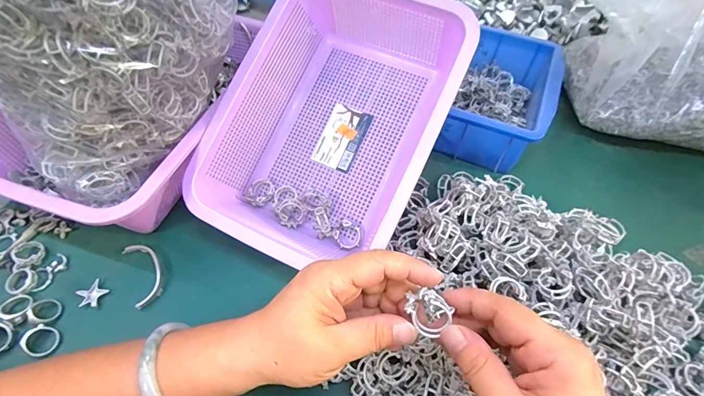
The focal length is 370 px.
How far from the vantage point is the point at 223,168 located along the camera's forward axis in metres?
0.360

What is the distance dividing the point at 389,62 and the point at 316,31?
0.284ft

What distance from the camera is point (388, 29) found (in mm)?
384

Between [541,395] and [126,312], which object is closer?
[541,395]

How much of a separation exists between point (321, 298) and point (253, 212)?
0.177 meters

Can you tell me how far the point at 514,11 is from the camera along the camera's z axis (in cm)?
54.4

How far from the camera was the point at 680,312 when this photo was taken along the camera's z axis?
298mm

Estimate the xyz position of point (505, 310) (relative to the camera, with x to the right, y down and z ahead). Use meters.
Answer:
(0.085, 0.062, 0.205)

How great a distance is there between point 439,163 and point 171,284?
12.16 inches

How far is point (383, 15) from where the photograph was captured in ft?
1.220

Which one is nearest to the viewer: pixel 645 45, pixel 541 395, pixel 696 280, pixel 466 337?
pixel 541 395

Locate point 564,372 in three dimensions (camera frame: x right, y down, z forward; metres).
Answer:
(0.103, 0.084, 0.179)

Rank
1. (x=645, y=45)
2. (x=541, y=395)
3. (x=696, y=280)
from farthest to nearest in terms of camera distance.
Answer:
(x=645, y=45) > (x=696, y=280) > (x=541, y=395)

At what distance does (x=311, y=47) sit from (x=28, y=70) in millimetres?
247

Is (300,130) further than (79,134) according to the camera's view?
Yes

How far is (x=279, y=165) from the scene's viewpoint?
1.312 feet

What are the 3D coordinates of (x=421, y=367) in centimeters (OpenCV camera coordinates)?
(5.1, 12.5, 27.5)

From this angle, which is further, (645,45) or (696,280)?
(645,45)

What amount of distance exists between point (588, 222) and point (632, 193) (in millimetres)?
150

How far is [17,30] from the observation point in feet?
0.734

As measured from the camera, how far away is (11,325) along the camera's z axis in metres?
0.307

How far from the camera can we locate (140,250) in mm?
354

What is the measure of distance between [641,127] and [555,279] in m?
0.245
